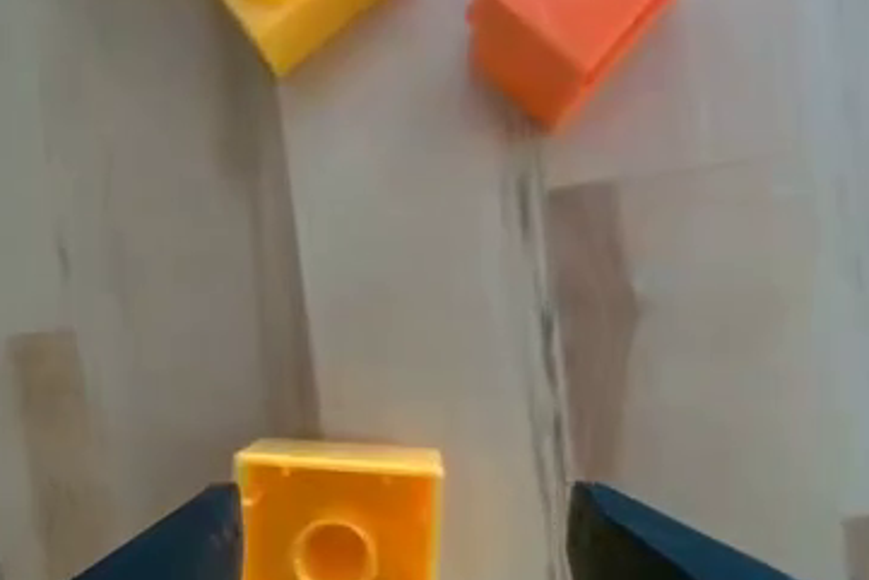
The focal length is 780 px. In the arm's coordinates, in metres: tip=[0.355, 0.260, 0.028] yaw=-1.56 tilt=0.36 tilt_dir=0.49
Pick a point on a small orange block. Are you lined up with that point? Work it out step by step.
Small orange block: at (343, 499)
Spot straight below the gripper: (422, 498)
Error right in the picture ≈ -0.012 m
Error up in the picture ≈ -0.001 m
Picture right, in the arm's axes = (cos(yaw), sin(yaw)) = (cos(-1.56), sin(-1.56)) = (0.011, -1.000)
Picture up, in the arm's axes = (-sin(yaw), cos(yaw)) = (1.000, 0.011)
Move = error right * picture right + error up * picture up = -0.012 * (0.011, -1.000) + (-0.001) * (1.000, 0.011) = (-0.001, 0.012) m
New position = tip + move = (0.355, 0.260) + (-0.001, 0.012) = (0.354, 0.272) m
Length of the move = sqrt((-0.001)^2 + 0.012^2) = 0.012 m
Lined up (within 0.02 m)? 0.012 < 0.02, so yes
